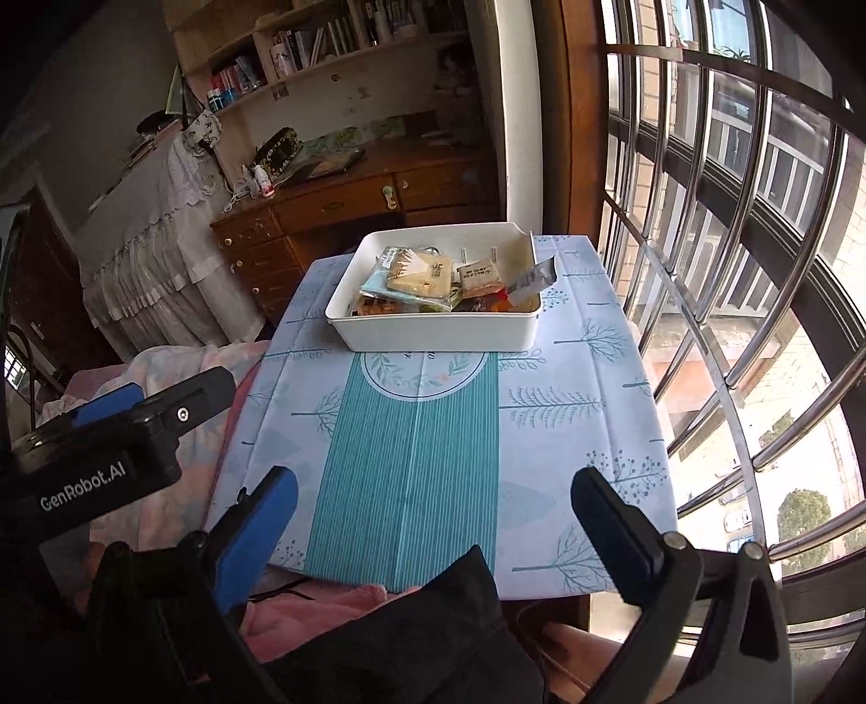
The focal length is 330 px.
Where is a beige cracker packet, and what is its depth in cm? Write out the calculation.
Location: (479, 279)
Opposite edges: (461, 283), (498, 273)
Size in pixels = √((498 − 461)² + (283 − 273)²) = 38 px
Real size ≈ 5.8 cm
Depth = focal length × real size ÷ size in pixels = 330 × 5.8 ÷ 38 = 50.4 cm
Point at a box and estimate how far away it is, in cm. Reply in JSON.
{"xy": [407, 331], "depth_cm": 45.9}
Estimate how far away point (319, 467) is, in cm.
41.7
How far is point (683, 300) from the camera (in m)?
0.398
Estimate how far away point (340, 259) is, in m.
0.727
